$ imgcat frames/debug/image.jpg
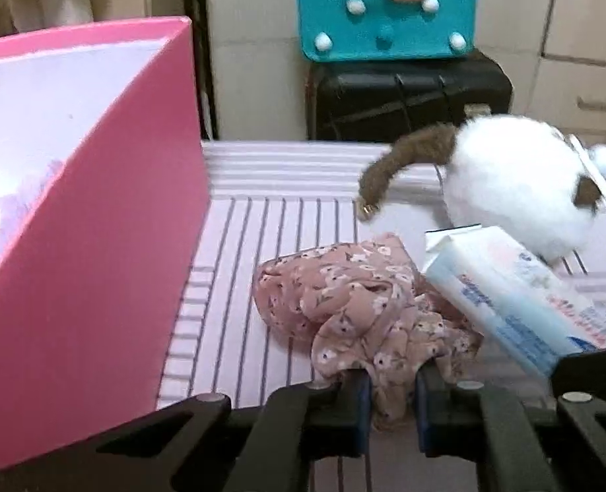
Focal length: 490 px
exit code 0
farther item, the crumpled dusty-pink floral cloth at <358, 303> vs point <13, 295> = crumpled dusty-pink floral cloth at <358, 303>
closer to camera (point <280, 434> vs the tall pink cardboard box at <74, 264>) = point <280, 434>
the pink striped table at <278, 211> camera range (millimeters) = 279
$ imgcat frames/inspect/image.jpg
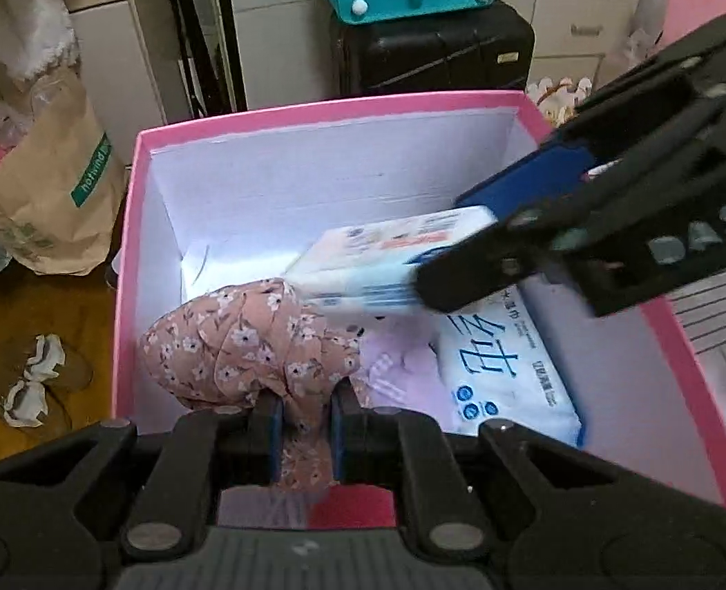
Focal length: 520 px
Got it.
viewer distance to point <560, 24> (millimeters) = 1055
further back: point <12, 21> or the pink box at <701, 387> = point <12, 21>
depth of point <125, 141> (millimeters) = 1116
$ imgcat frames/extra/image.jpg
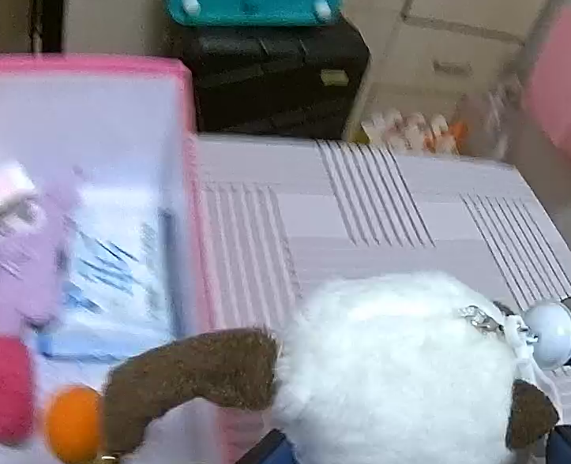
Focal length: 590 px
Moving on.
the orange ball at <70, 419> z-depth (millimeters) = 266
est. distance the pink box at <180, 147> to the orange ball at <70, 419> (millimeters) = 162
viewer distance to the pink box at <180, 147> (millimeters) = 341
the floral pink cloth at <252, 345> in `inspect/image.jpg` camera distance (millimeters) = 140
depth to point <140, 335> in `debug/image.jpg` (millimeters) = 175
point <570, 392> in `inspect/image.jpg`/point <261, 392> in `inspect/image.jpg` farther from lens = point <570, 392> in `inspect/image.jpg`
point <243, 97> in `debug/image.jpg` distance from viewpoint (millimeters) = 1012
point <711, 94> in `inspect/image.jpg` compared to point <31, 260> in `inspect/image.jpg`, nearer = point <711, 94> in `inspect/image.jpg`
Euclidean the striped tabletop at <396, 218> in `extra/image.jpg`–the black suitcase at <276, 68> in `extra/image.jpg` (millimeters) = 571
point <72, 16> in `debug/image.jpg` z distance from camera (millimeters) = 921
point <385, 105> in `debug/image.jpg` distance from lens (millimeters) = 779
